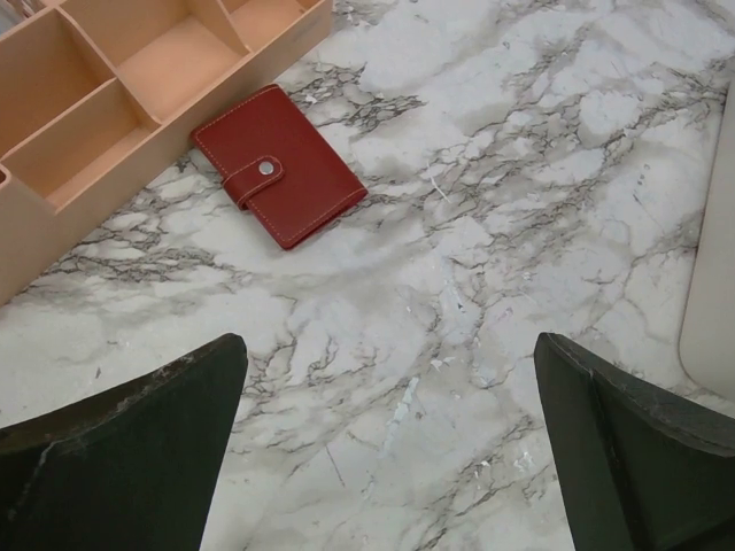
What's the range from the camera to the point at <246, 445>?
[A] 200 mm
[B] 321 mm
[B]
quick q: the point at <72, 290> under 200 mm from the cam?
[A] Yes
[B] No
[B]
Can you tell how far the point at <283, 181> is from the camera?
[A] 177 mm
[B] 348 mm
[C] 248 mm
[B]
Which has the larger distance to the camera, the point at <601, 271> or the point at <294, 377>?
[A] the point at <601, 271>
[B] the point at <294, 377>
[A]
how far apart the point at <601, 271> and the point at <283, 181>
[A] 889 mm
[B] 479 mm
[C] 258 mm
[C]
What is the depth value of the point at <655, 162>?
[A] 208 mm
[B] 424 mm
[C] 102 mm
[B]
